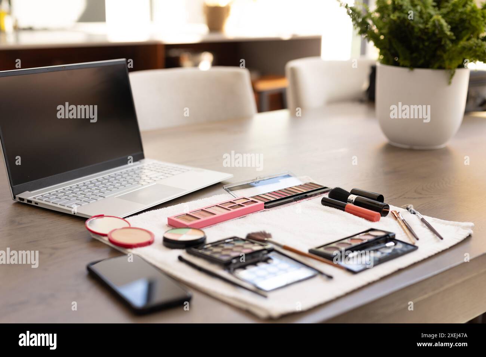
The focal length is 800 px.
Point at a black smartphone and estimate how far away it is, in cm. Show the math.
Location: (139, 283)
Edge pixels: (88, 263), (185, 303)
Size in the image = sqrt((185 - 88)**2 + (303 - 263)**2) = 105 px
Physical size ~ 13.0 cm
Distance = focal length * physical size / size in the image = 800 * 13.0 / 105 = 99.0 cm
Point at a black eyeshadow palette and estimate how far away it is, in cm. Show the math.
Location: (364, 250)
Edge pixels: (309, 251), (416, 246)
Size in the image = sqrt((416 - 309)**2 + (251 - 246)**2) = 107 px
Physical size ~ 14.5 cm
Distance = focal length * physical size / size in the image = 800 * 14.5 / 107 = 108.4 cm
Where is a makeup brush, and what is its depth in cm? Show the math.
Location: (308, 255)
Edge pixels: (249, 232), (344, 269)
Size in the image = sqrt((344 - 249)**2 + (269 - 232)**2) = 102 px
Physical size ~ 14.4 cm
Distance = focal length * physical size / size in the image = 800 * 14.4 / 102 = 112.9 cm
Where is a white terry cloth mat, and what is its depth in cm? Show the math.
Location: (293, 234)
Edge pixels: (95, 237), (471, 231)
Size in the image = sqrt((471 - 95)**2 + (237 - 231)**2) = 376 px
Physical size ~ 52.9 cm
Distance = focal length * physical size / size in the image = 800 * 52.9 / 376 = 112.6 cm
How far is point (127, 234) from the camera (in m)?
1.12
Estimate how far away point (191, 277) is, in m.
1.01
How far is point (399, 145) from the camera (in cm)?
177.4
